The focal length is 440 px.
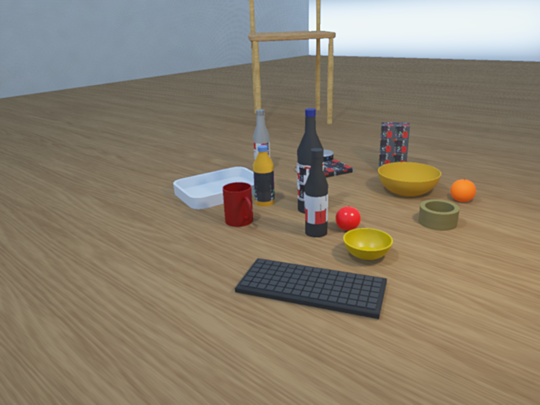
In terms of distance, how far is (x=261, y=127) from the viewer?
1580 mm

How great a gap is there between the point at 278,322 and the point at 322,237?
362 millimetres

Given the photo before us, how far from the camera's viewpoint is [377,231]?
3.546 feet

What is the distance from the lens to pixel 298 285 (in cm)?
91.5

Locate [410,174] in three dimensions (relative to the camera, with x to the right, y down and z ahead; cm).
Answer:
(47.4, -9.5, 147.4)

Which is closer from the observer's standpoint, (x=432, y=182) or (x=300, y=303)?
(x=300, y=303)

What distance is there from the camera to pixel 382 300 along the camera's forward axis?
0.865 metres

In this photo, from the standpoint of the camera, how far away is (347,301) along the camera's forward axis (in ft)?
2.834

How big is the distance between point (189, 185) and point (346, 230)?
608 mm

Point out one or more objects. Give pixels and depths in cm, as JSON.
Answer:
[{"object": "bottle", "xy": [263, 178], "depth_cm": 131.2}, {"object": "bowl", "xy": [368, 242], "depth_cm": 108.8}]

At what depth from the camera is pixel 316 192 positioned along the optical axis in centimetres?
109.6

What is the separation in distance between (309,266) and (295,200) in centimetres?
42.7

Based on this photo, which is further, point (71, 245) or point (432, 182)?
point (432, 182)

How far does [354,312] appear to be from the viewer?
33.15 inches

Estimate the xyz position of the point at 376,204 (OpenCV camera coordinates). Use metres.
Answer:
(0.327, 0.007, 1.329)

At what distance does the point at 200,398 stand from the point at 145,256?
1.606ft

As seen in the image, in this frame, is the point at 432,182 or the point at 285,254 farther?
the point at 432,182

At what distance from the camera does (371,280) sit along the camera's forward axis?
92.3 centimetres
